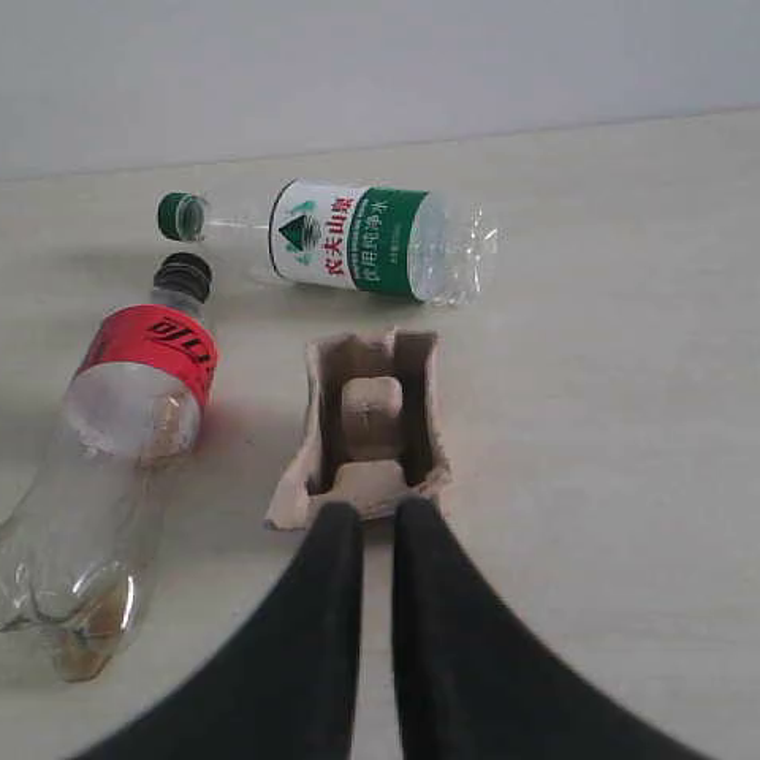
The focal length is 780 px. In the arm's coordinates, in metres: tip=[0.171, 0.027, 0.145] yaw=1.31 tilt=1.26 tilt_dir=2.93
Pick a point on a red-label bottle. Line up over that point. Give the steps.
Red-label bottle: at (111, 458)
Going straight down, the gripper lands: below the picture
Offset right in the picture ≈ -0.137 m
Offset up in the picture ≈ 0.172 m
Picture right, in the arm's axes = (cos(yaw), sin(yaw)) = (cos(1.31), sin(1.31)) = (0.258, 0.966)
Picture up, in the arm's axes = (-sin(yaw), cos(yaw)) = (-0.966, 0.258)
Move = offset right × picture right + offset up × picture up = -0.137 × (0.258, 0.966) + 0.172 × (-0.966, 0.258) = (-0.201, -0.088) m
Goal = tip + move = (0.171, 0.027) + (-0.201, -0.088) = (-0.030, -0.061) m
Distance to move = √((-0.201)² + (-0.088)²) = 0.219 m
Lined up before the move (within 0.02 m)? 0.219 ≥ 0.02, so no
